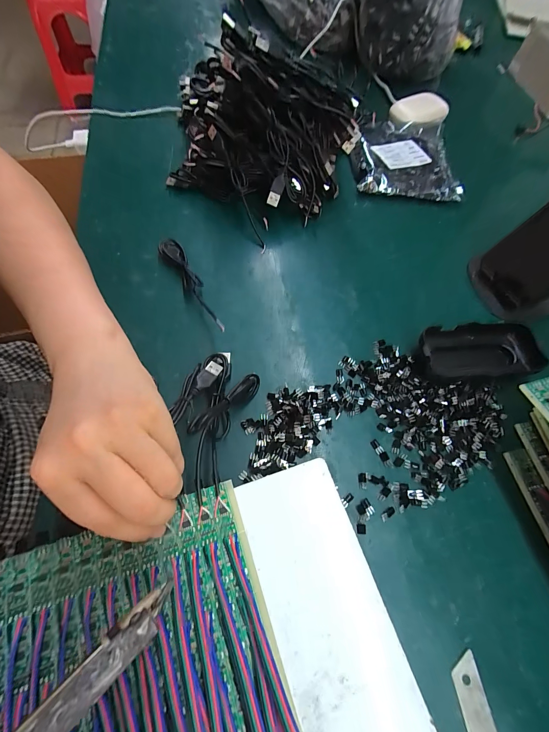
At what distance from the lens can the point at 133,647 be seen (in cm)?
14.2

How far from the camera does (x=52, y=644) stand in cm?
17.2

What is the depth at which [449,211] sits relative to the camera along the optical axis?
0.41 metres

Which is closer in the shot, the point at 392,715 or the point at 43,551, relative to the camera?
the point at 392,715

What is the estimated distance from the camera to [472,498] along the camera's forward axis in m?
0.25

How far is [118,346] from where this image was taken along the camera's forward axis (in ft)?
0.69

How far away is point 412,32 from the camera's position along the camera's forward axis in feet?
1.54

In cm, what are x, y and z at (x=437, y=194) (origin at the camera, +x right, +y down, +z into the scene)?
(21.1, -22.2, 40.9)

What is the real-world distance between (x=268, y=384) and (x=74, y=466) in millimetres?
165

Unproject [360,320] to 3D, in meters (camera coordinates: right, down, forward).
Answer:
(0.088, -0.047, 0.323)

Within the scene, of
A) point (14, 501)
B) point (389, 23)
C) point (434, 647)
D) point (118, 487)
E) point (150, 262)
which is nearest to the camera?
point (118, 487)

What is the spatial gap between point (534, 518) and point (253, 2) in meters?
0.93

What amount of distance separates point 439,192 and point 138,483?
473 mm

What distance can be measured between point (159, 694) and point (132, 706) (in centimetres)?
1.3

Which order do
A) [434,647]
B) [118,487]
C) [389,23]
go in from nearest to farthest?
[118,487]
[434,647]
[389,23]

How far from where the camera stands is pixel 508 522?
0.24 meters

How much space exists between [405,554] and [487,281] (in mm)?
293

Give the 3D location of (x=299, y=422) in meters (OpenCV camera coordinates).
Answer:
(0.021, 0.048, 0.265)

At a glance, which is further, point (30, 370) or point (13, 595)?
point (30, 370)

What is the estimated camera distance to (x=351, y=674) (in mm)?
174

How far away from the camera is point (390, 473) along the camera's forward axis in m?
0.26

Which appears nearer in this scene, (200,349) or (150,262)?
(200,349)

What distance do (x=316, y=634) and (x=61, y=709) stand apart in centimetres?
12.5
